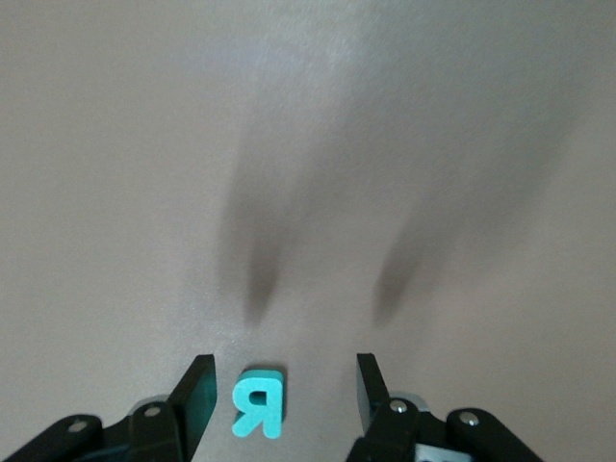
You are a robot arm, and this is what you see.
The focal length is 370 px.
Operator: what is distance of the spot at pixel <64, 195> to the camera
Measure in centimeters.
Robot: 18.2
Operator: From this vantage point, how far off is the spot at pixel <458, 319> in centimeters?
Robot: 18.6
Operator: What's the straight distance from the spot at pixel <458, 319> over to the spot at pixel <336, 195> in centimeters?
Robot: 8.7
